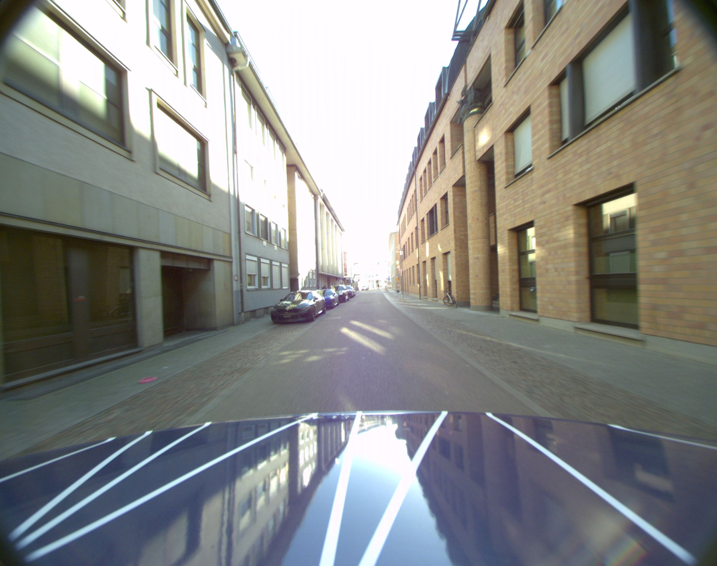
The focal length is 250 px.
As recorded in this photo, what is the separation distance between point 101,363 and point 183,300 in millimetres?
4086

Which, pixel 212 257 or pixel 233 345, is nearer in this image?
pixel 233 345

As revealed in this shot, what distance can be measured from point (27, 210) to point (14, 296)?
1547mm

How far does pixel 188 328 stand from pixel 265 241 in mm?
6396

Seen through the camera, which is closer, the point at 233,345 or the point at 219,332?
the point at 233,345

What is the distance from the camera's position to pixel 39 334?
478cm

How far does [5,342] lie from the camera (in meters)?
4.33

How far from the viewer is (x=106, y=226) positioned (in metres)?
5.58

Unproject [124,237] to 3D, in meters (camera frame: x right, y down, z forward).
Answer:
(-5.60, -1.14, 5.98)

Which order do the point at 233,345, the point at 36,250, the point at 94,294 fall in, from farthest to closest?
the point at 233,345 > the point at 94,294 > the point at 36,250

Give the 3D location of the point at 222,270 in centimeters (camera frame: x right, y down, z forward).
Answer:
(-540, -62, 991)

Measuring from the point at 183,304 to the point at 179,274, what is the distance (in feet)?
3.68

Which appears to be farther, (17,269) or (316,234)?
(316,234)

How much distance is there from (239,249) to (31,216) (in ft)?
21.6

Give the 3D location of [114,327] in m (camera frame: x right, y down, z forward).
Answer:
(-6.02, 1.01, 6.17)

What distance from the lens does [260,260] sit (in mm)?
13203

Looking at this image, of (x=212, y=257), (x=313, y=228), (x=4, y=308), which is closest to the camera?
(x=4, y=308)

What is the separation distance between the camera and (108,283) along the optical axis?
6.03 metres

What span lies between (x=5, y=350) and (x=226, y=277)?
19.8 ft

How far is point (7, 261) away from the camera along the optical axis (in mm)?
4381

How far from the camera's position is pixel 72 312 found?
4978 mm

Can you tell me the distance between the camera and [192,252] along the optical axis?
27.1ft

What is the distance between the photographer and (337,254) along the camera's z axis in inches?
1656
